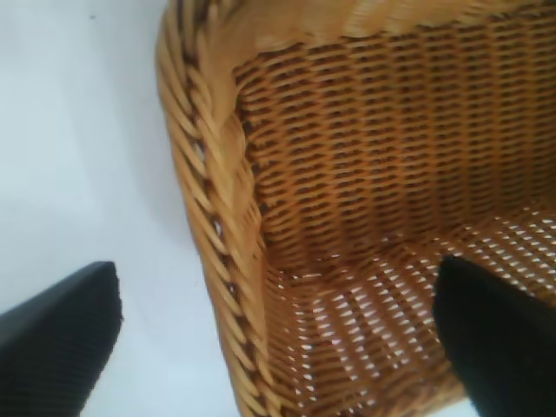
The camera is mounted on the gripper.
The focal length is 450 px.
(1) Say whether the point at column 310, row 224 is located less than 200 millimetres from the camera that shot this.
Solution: no
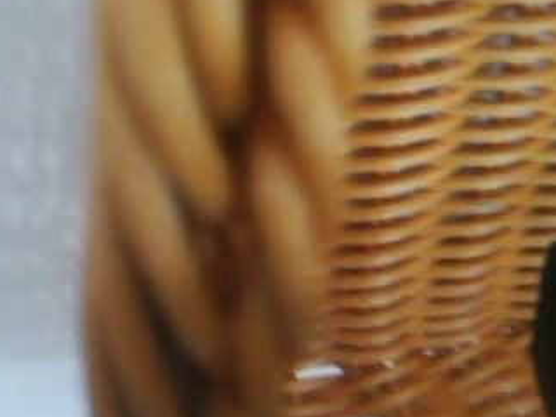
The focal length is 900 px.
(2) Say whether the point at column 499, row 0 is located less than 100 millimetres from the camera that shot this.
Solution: no
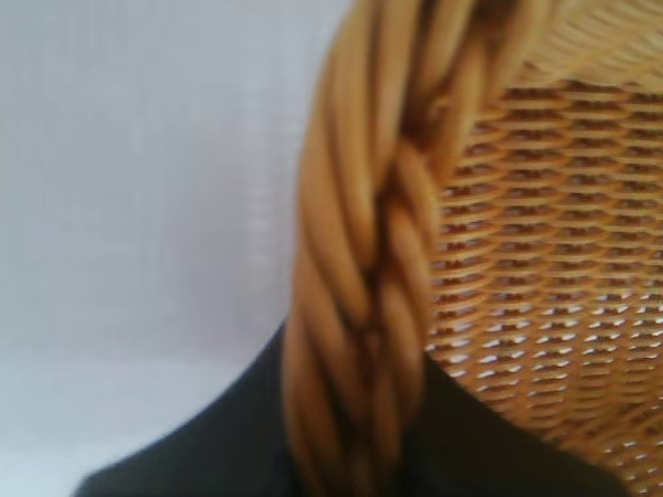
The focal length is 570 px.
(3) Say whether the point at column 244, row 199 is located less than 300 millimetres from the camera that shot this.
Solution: yes
